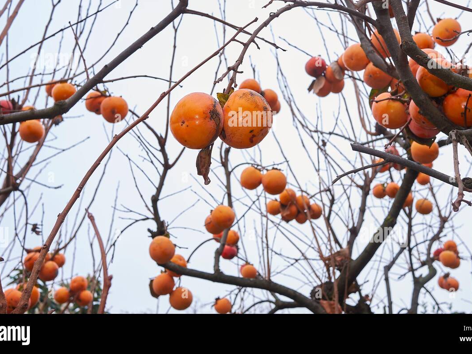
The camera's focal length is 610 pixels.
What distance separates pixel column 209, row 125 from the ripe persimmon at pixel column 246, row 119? 1.7 inches
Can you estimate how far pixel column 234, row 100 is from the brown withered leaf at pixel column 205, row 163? 3.3 inches
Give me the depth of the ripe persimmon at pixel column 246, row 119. 28.4 inches
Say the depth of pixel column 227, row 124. 29.1 inches
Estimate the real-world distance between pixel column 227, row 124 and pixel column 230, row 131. 0.4 inches
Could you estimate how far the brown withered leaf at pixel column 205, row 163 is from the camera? 29.2 inches
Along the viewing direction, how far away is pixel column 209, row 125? 28.1 inches
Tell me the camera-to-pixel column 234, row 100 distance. 28.7 inches
